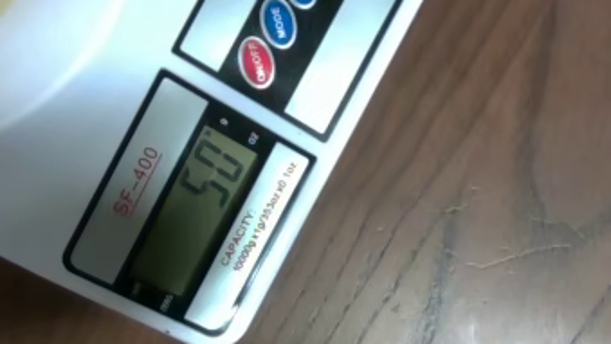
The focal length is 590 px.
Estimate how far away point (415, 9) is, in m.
0.193
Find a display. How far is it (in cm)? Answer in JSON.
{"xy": [200, 202], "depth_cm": 18.5}
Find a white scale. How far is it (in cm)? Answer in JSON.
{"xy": [141, 193], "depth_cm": 18.0}
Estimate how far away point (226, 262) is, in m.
0.189
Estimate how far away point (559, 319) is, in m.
0.224
